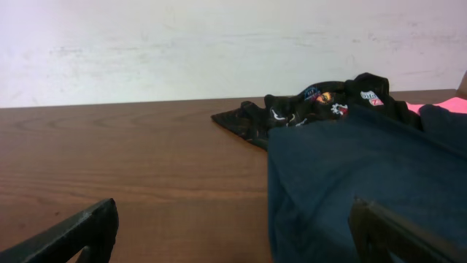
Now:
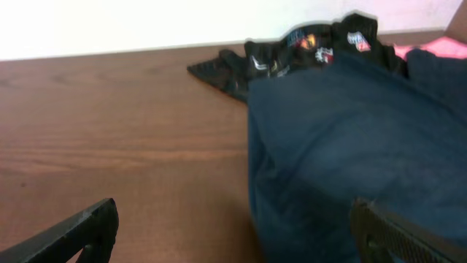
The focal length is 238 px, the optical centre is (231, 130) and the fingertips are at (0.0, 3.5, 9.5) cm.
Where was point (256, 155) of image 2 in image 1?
[276, 196]
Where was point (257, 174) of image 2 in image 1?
[276, 215]
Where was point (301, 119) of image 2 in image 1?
[319, 164]
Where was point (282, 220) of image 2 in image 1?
[302, 259]
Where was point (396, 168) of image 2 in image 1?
[418, 214]
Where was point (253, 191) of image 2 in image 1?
[273, 231]
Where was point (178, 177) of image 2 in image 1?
[200, 214]
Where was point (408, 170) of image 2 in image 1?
[432, 217]
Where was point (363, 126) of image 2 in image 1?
[380, 173]
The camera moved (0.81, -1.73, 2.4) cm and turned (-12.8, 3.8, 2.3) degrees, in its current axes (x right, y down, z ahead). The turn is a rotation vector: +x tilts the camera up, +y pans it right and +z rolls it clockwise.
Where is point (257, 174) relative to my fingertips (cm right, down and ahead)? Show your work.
In image 1: (276, 215)
Lens distortion: small
Without the rotation = (276, 215) rotated by (12.8, -3.8, -2.3) degrees = (260, 157)
Shift in y = 157 - 174 = -17 px
Pixels from centre = 157 - 130 = 27 px
Depth = (focal length * move down - pixels from centre * move ahead) / shift = (238 * (-1.73) - 27 * 2.4) / (-17) = (-411.74 - 64.8) / (-17) = -476.54 / (-17) = 28.0 cm
Right of the camera = (x - centre x) * depth / focal length = (257 - 231) * 28.0 / 238 = 3.1 cm
Down from the camera = (y - centre y) * depth / focal length = (174 - 130) * 28.0 / 238 = 5.2 cm
Offset = (right, down, depth) - fingertips = (3.1, 5.2, 28.0) - (0.0, 3.5, 9.5) = (3.1, 1.7, 18.5) cm
Would closing now pinch that exact spot? no
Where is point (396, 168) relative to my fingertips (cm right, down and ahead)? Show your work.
In image 1: (418, 214)
Lens distortion: small
Without the rotation = (418, 214) rotated by (12.8, -3.8, -2.3) degrees = (388, 149)
Shift in y = 149 - 168 = -19 px
Pixels from centre = 149 - 130 = 19 px
Depth = (focal length * move down - pixels from centre * move ahead) / shift = (238 * (-1.73) - 19 * 2.4) / (-19) = (-411.74 - 45.6) / (-19) = -457.34 / (-19) = 24.1 cm
Right of the camera: about 17.0 cm
Down from the camera: about 3.9 cm
Offset = (right, down, depth) - fingertips = (17.0, 3.9, 24.1) - (0.0, 3.5, 9.5) = (17.0, 0.4, 14.6) cm
Would closing now pinch that exact spot? no
